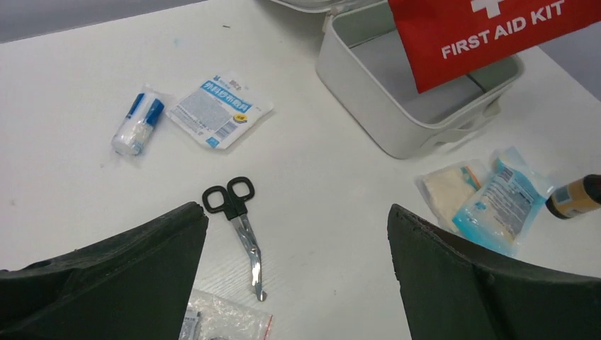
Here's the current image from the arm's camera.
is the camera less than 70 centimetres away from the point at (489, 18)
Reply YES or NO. YES.
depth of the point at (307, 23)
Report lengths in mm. 540 millimetres.
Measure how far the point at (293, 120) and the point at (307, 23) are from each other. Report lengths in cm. 21.4 centimetres.
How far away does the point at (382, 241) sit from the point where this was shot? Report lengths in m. 0.384 metres.
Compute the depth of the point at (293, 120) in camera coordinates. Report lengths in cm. 44.1 centimetres.
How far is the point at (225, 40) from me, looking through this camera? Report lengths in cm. 48.9 centimetres.
